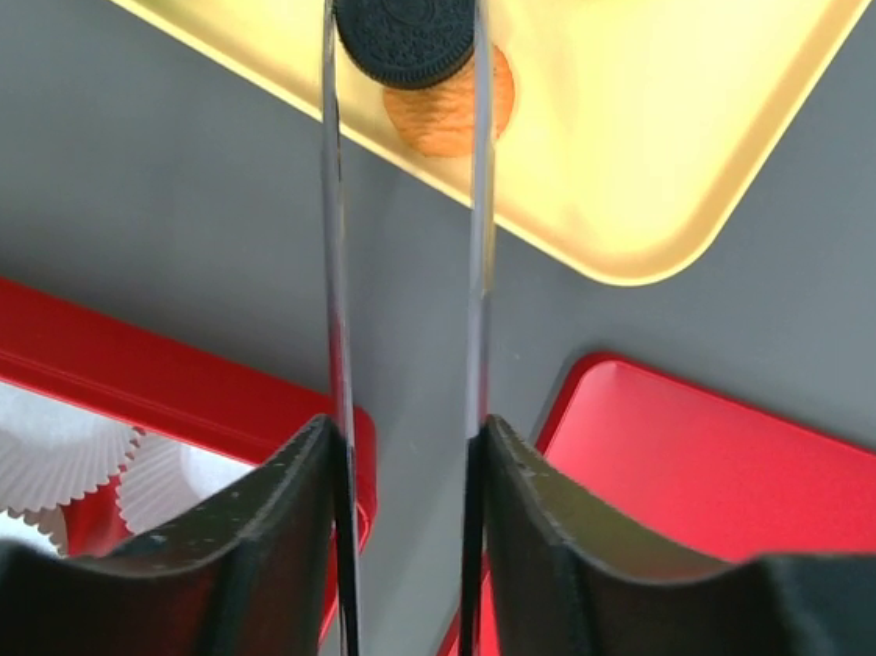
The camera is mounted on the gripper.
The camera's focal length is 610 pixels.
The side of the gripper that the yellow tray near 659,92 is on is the right.
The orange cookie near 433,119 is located 0.107 m from the end effector's fingertips.
